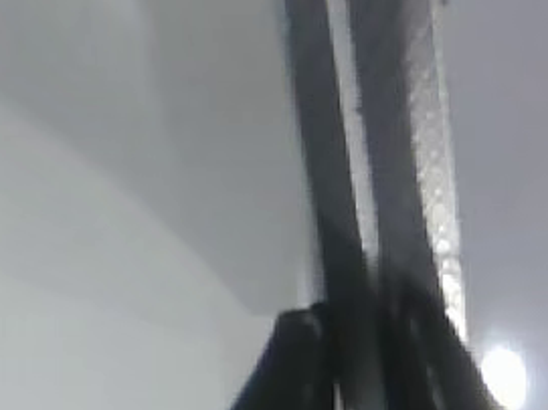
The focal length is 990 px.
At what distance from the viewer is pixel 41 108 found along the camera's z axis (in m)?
0.151

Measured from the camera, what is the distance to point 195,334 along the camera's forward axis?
170mm

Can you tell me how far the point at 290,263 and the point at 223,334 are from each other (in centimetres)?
1.8

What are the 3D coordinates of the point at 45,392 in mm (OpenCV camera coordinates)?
(-38, 32, 176)

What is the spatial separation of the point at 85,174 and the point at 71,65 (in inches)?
0.71

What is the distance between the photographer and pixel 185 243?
16.2 cm

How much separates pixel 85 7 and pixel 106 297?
0.162 ft

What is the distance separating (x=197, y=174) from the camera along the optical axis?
156 mm

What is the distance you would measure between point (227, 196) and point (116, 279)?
2.4cm

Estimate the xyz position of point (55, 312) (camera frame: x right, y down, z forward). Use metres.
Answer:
(-0.035, 0.017, 0.168)

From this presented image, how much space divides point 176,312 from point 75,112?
1.51 inches

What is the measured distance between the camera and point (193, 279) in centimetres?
16.5

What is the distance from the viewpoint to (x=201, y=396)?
176 millimetres

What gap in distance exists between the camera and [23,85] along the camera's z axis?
0.490 feet

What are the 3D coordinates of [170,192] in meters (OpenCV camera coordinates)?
(-0.016, -0.002, 0.157)

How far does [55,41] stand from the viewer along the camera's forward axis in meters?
0.146

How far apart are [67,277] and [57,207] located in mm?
13

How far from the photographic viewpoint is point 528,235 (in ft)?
0.506
